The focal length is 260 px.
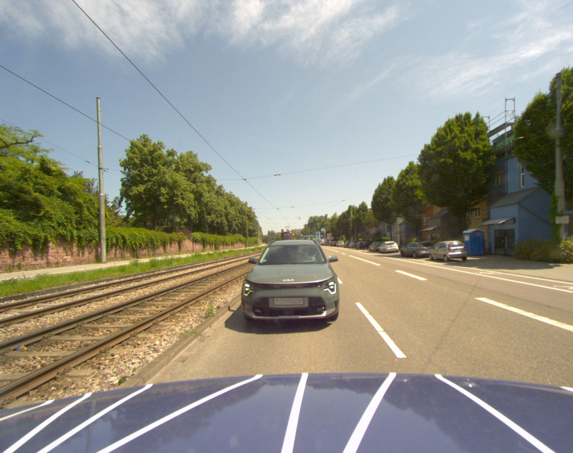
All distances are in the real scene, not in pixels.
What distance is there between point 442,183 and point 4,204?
3036 cm

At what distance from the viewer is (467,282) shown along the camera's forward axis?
8.95 meters

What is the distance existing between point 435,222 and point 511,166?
10947 mm

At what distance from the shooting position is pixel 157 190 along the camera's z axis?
3457 centimetres

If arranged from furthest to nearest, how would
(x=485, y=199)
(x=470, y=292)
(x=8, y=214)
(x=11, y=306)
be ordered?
(x=485, y=199), (x=8, y=214), (x=11, y=306), (x=470, y=292)

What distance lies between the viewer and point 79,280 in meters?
10.5

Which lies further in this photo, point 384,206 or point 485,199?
point 384,206

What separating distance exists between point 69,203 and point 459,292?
2159 cm

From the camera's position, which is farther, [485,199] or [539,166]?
[485,199]

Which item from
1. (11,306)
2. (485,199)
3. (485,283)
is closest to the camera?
(11,306)

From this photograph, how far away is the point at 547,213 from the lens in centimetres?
1746

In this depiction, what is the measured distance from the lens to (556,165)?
14.1 meters

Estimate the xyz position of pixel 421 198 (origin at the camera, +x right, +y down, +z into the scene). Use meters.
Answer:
(17.97, -3.59, 33.21)

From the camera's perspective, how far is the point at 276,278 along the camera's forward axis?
4762mm

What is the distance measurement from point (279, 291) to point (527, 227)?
2216 cm

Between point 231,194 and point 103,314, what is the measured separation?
66.8 metres

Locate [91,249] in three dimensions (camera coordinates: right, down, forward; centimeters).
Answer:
(-1331, 167, 1898)

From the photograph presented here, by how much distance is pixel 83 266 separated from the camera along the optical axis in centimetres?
1793

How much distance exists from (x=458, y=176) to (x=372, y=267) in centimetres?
1441

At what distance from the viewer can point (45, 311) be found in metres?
7.48

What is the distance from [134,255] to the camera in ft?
77.5

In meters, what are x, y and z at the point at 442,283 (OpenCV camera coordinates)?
(5.60, 2.03, 8.71)

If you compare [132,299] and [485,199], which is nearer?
[132,299]
